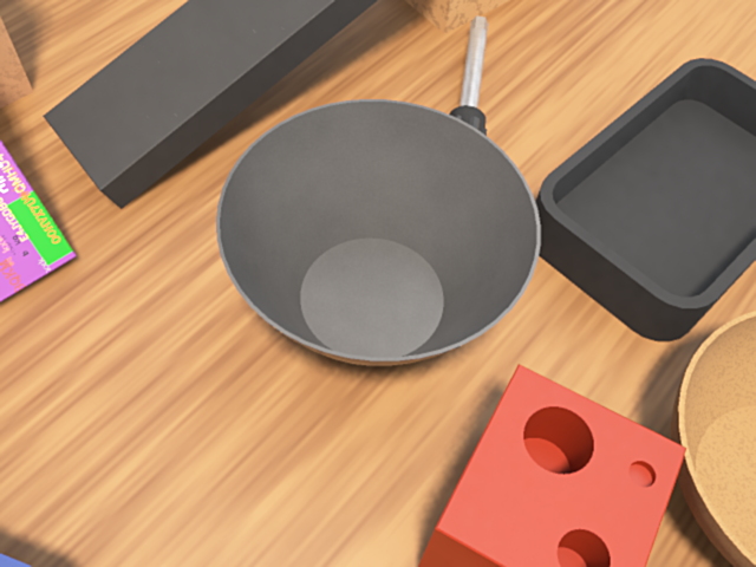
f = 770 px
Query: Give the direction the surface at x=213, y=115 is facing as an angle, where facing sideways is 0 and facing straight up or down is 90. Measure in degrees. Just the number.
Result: 0
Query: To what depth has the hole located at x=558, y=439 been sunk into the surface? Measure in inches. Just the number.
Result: 1
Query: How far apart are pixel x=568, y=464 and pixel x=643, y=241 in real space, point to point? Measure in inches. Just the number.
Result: 5
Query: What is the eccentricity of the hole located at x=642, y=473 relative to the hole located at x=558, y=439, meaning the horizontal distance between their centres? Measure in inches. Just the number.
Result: 1
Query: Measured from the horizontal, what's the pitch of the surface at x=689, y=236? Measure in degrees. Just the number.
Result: 0
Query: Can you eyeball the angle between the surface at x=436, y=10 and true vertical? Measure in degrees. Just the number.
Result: 0
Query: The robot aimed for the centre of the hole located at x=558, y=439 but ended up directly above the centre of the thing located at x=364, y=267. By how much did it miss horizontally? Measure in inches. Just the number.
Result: 4
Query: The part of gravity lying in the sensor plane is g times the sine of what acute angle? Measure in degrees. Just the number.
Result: 32
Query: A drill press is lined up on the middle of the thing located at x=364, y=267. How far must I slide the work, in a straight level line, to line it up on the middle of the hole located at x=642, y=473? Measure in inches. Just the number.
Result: 5
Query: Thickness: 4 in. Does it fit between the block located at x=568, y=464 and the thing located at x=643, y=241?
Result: No.
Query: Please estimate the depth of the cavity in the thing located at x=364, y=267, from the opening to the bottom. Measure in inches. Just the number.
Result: 2
